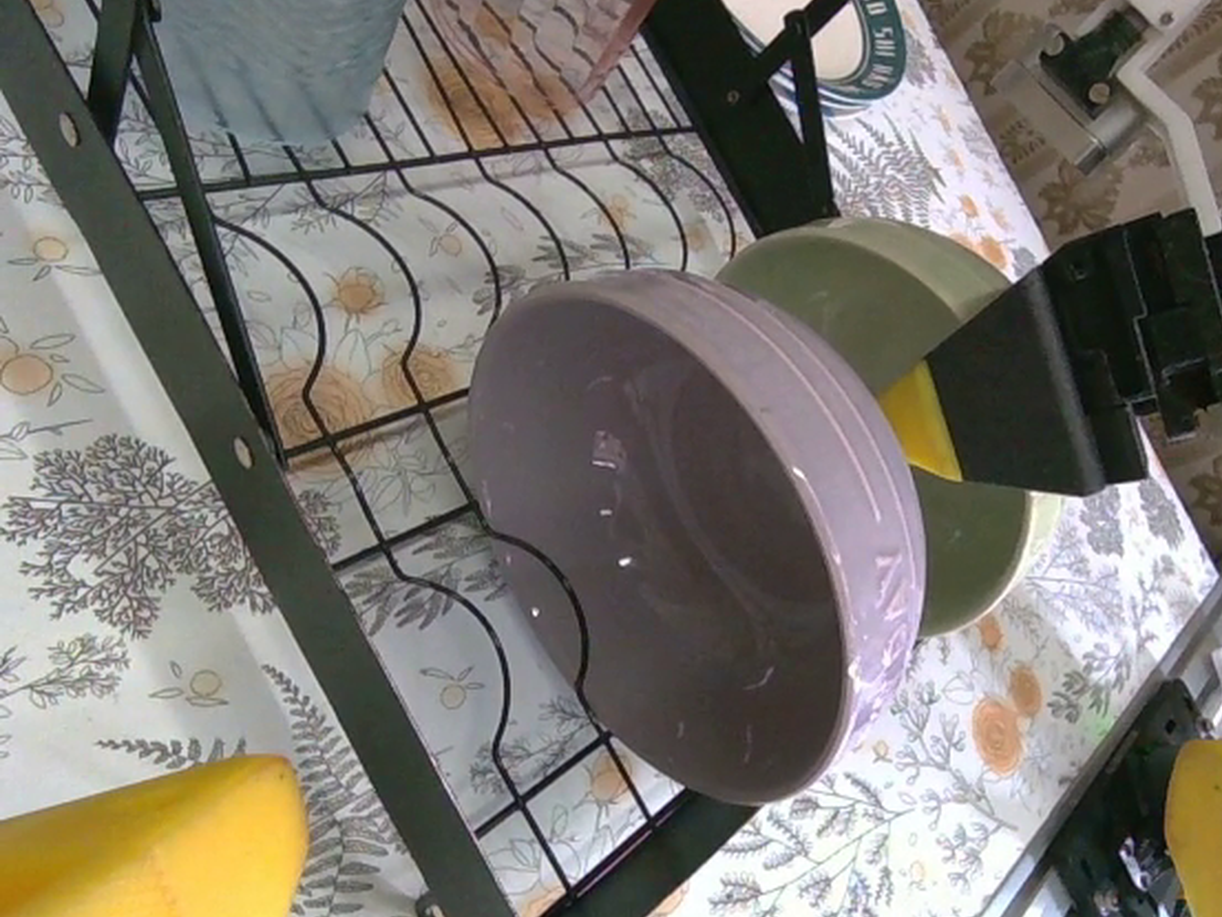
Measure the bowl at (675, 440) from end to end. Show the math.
True size ≈ 12.9 cm
Endpoints: (578, 282), (833, 757)
Size in pixels = √((833 − 578)² + (757 − 282)²) = 539 px
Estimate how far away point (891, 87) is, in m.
0.532
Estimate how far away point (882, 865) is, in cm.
37.3
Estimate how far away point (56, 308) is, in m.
0.253
